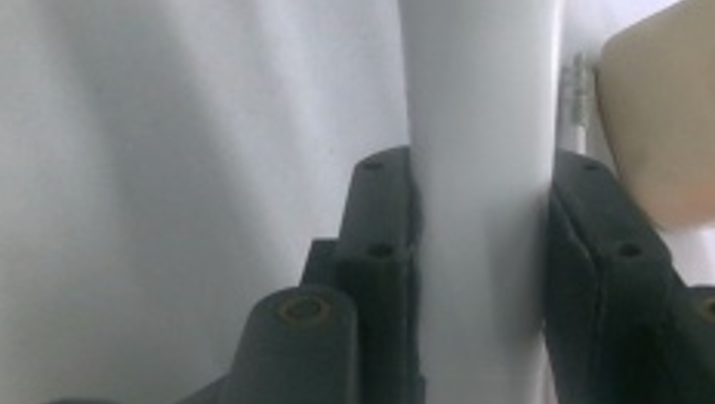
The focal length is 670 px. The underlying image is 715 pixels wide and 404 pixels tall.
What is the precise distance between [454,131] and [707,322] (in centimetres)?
3.6

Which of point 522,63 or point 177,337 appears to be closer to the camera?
point 522,63

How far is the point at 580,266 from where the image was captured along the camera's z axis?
7.6 centimetres

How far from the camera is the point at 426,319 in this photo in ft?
0.302

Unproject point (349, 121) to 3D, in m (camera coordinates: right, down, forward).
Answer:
(-0.002, -0.019, 0.160)

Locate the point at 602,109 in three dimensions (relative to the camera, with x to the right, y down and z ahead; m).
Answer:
(0.096, -0.036, 0.253)

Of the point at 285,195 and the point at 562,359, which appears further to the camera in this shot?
the point at 285,195

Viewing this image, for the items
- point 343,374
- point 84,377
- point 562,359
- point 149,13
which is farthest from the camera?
point 149,13

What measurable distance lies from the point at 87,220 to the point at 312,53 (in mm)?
68

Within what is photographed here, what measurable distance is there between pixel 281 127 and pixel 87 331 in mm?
58

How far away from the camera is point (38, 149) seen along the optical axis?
0.364ft

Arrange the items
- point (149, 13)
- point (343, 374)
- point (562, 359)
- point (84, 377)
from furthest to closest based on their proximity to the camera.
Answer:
point (149, 13) → point (84, 377) → point (562, 359) → point (343, 374)

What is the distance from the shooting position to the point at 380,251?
0.261 ft

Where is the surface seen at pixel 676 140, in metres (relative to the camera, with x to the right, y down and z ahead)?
(0.113, -0.022, 0.228)

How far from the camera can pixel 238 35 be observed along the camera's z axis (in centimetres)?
14.5

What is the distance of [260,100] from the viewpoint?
14.4 cm

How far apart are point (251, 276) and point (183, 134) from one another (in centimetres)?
3.0

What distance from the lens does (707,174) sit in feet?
0.726

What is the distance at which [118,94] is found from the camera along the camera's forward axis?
0.403 ft

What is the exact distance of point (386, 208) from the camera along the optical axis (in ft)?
0.288

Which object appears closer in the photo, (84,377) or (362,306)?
(362,306)
